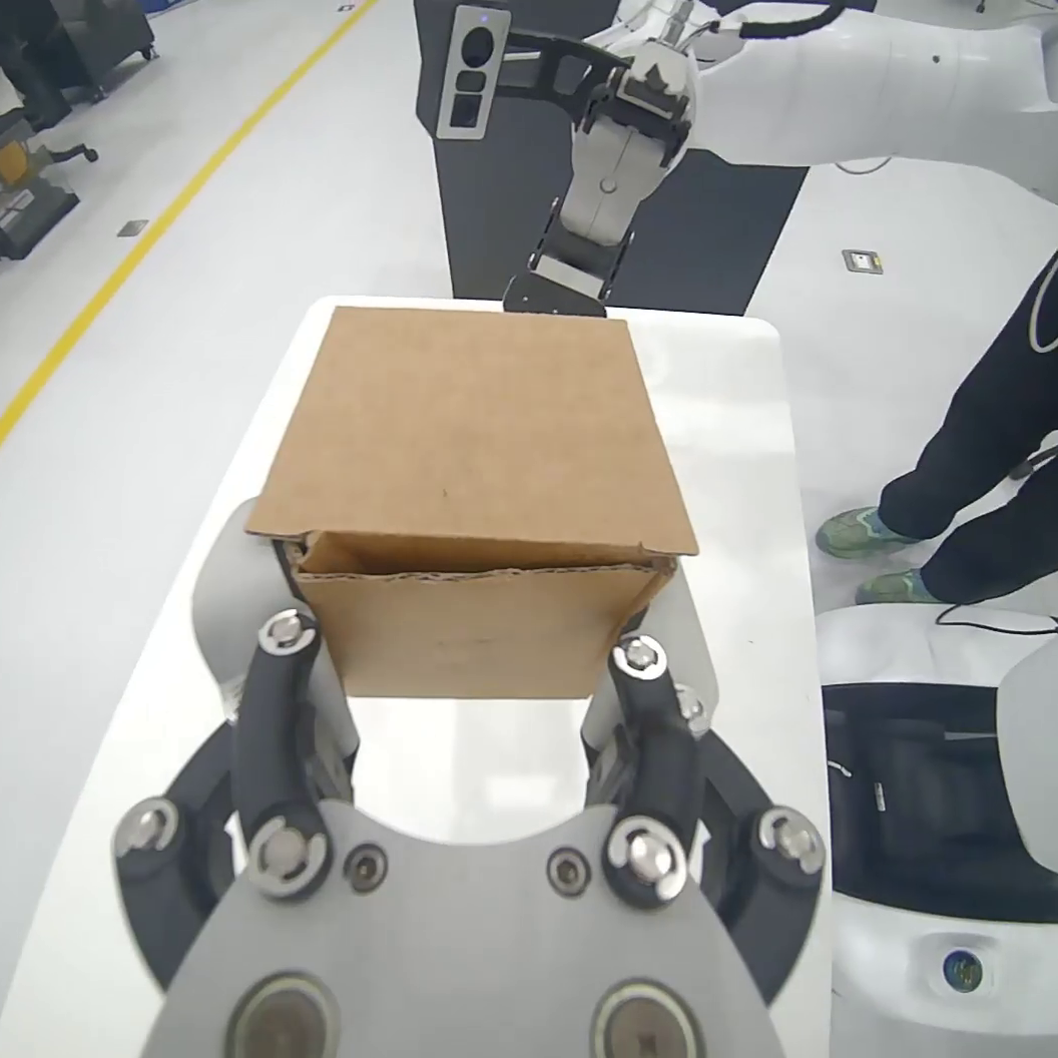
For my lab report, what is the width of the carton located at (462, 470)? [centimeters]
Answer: around 8cm
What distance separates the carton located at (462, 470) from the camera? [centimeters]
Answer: around 10cm
